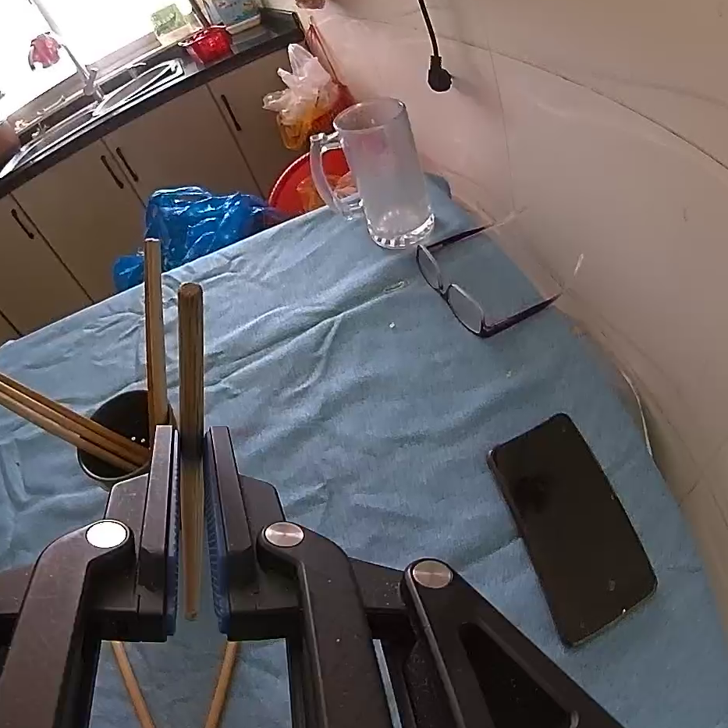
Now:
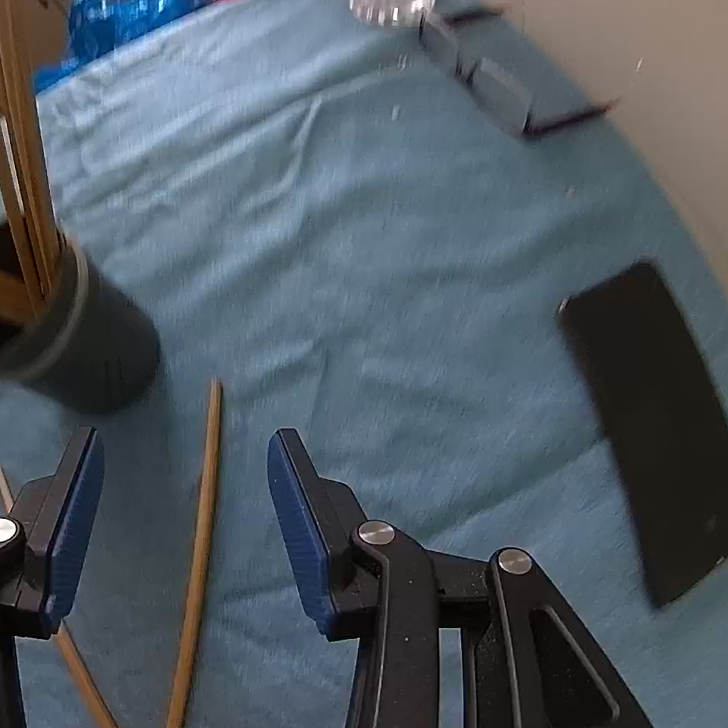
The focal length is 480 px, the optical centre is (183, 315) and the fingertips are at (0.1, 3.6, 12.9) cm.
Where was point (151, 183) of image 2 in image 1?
[218, 374]
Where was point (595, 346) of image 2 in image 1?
[513, 475]
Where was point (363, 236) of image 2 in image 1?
[360, 415]
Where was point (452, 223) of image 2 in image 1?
[421, 404]
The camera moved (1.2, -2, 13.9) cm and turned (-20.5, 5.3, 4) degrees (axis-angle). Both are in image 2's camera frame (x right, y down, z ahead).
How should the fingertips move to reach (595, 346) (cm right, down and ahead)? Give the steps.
Same point in image 1: (513, 475)
Lens distortion: too large to triangulate
Estimated depth ≈ 16.3 cm
Right of the camera ≈ 19.4 cm
Down from the camera ≈ 1.5 cm
From the fingertips = (right, down, depth) - fingertips = (19.4, 1.5, 16.3) - (0.1, 3.6, 12.9) = (19.3, -2.1, 3.4) cm
Is that point where the fingertips would close? no
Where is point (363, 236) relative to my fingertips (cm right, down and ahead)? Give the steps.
Same point in image 1: (360, 415)
Lens distortion: too large to triangulate
Estimated depth ≈ 25.2 cm
Right of the camera ≈ 10.0 cm
Down from the camera ≈ -4.4 cm
From the fingertips = (right, down, depth) - fingertips = (10.0, -4.4, 25.2) - (0.1, 3.6, 12.9) = (9.9, -8.0, 12.3) cm
Is that point where the fingertips would close? no
